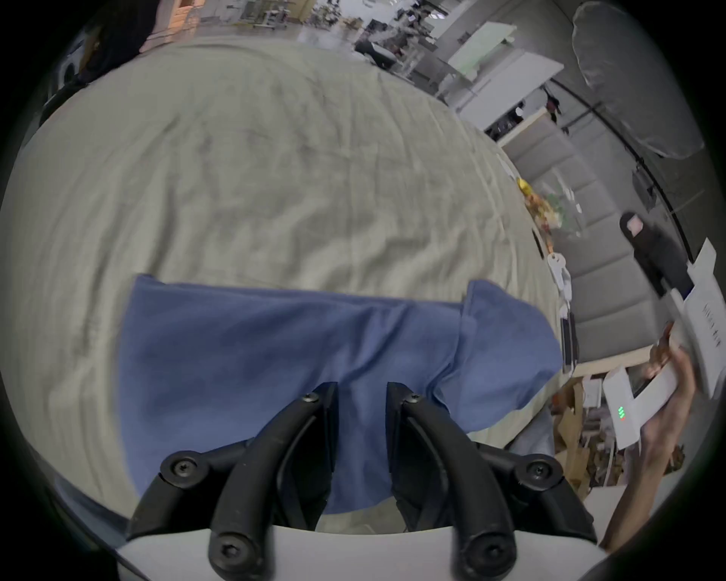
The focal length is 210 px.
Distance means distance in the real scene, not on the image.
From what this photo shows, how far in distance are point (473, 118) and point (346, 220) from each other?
10.732 ft

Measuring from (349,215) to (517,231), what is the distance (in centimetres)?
47.0

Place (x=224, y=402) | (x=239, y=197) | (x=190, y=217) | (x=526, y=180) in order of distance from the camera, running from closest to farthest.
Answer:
(x=224, y=402) → (x=190, y=217) → (x=239, y=197) → (x=526, y=180)

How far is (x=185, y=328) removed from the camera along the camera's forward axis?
4.20 inches

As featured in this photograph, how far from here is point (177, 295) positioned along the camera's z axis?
0.361ft

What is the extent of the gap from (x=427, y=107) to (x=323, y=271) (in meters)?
0.69

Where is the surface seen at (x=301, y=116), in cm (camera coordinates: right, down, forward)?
(-8.5, -23.9, 22.3)

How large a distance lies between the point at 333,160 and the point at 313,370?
0.22 meters

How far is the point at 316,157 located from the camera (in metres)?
0.21

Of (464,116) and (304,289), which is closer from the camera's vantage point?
(304,289)

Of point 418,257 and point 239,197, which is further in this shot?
point 418,257

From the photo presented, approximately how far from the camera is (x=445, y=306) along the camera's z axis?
0.22m

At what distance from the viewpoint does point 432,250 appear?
0.24 meters

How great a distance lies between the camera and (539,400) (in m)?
0.28

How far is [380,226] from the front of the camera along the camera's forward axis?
0.21 metres

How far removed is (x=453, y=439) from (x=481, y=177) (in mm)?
569

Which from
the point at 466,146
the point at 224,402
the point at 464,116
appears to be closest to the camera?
the point at 224,402

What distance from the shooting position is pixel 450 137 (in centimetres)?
45.6

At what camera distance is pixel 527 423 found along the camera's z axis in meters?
0.25

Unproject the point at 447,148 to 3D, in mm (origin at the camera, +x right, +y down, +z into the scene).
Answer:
(195, -330, 403)

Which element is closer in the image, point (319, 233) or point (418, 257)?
point (319, 233)

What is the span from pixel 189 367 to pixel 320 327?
0.317 feet

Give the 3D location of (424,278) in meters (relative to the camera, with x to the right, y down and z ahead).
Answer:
(0.064, -0.013, 0.219)
